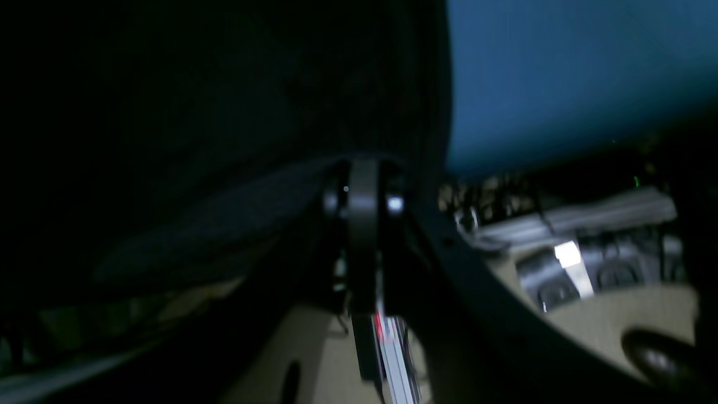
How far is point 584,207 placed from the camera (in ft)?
2.370

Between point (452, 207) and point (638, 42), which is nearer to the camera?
point (638, 42)

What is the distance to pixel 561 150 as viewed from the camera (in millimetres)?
186

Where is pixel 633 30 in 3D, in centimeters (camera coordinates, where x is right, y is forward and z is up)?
(12.9, 16.3, 8.0)

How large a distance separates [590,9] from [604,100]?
4.4 centimetres

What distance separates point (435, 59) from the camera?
0.196 m

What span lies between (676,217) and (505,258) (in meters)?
0.334

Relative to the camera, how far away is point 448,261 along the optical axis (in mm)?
72

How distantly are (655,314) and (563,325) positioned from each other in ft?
0.570

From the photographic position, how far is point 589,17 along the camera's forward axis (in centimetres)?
17.0

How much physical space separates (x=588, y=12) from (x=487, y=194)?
2.263 ft

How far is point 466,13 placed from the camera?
19.5cm

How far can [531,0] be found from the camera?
179mm

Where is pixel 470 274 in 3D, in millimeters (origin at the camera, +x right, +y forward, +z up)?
(21, 68, -14)

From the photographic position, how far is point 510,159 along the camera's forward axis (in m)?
0.194

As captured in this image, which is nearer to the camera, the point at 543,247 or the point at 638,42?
the point at 638,42

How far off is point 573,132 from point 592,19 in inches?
2.12

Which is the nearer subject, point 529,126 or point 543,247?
point 529,126

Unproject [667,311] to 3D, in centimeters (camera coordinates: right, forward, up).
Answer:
(62.4, 69.4, -22.2)

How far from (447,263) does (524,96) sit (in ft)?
0.484

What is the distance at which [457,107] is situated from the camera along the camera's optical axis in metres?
0.197
